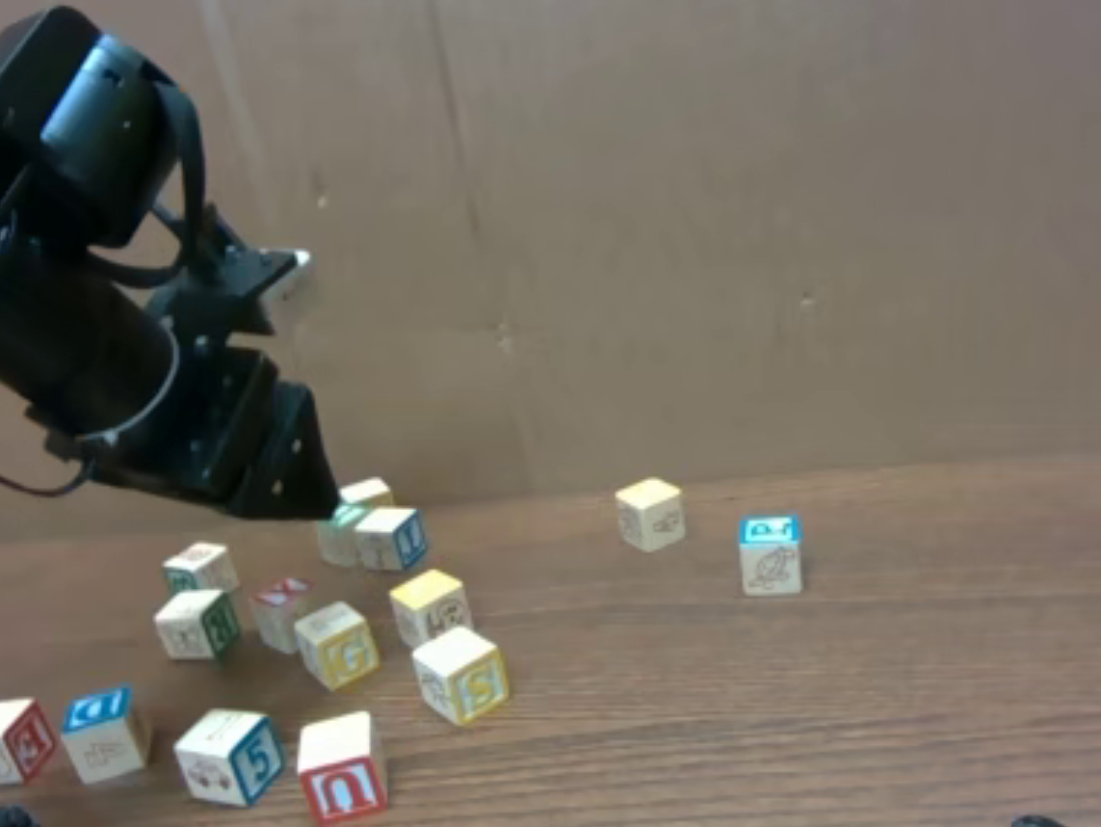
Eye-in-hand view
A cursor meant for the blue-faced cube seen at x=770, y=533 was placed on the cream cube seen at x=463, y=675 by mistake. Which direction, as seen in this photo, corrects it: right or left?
right
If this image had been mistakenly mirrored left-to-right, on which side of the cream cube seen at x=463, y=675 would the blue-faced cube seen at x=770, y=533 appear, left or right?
left
